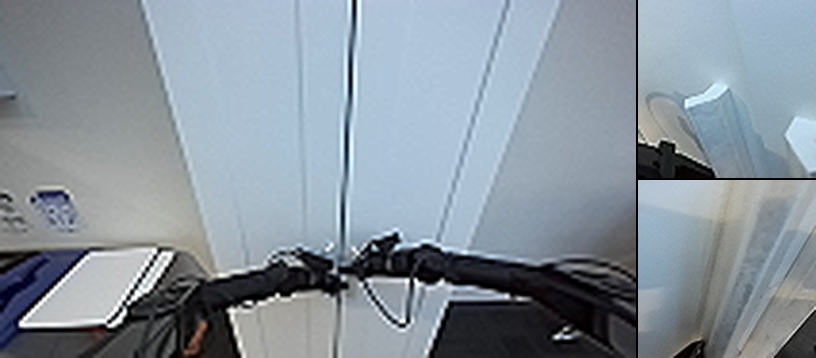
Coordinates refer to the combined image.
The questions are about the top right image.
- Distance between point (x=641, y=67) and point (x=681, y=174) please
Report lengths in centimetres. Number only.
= 11.5
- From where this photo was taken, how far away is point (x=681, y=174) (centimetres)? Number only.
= 19.9
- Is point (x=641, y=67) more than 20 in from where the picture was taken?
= No.
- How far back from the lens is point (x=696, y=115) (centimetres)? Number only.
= 14.6
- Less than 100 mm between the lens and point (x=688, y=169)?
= No.
